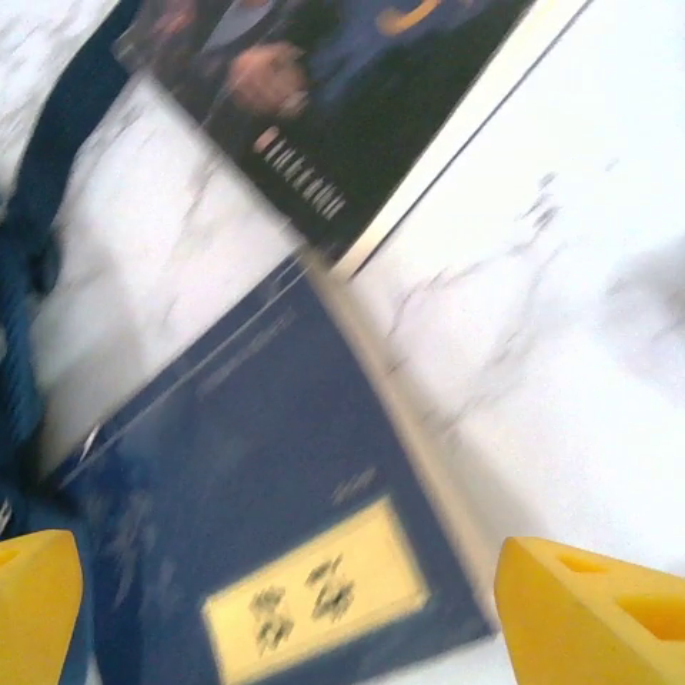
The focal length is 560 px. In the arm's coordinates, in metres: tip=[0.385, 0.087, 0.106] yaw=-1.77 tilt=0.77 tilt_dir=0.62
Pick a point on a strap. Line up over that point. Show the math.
Strap: at (93, 79)
Where the gripper would land: (468, 482)
Offset right in the image ≈ -0.164 m
Offset up in the image ≈ 0.170 m
Image right, in the arm's axes = (cos(yaw), sin(yaw)) = (cos(-1.77), sin(-1.77)) = (-0.198, -0.980)
Image up, in the arm's axes = (-sin(yaw), cos(yaw)) = (0.980, -0.198)
Move = offset right × image right + offset up × image up = -0.164 × (-0.198, -0.980) + 0.170 × (0.980, -0.198) = (0.199, 0.127) m
Goal = tip + move = (0.385, 0.087) + (0.199, 0.127) = (0.584, 0.214) m
Length of the move = √(0.199² + 0.127²) = 0.236 m
Already lined up (within 0.02 m)? 0.236 ≥ 0.02, so no
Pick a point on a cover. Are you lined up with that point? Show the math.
Cover: at (274, 550)
Where the gripper would land: (468, 482)
Offset right in the image ≈ -0.064 m
Offset up in the image ≈ -0.028 m
Image right, in the arm's axes = (cos(yaw), sin(yaw)) = (cos(-1.77), sin(-1.77)) = (-0.198, -0.980)
Image up, in the arm's axes = (-sin(yaw), cos(yaw)) = (0.980, -0.198)
Move = offset right × image right + offset up × image up = -0.064 × (-0.198, -0.980) + (-0.028) × (0.980, -0.198) = (-0.015, 0.068) m
Goal = tip + move = (0.385, 0.087) + (-0.015, 0.068) = (0.370, 0.155) m
Length of the move = √((-0.015)² + 0.068²) = 0.070 m
Lined up (within 0.02 m)? 0.070 ≥ 0.02, so no
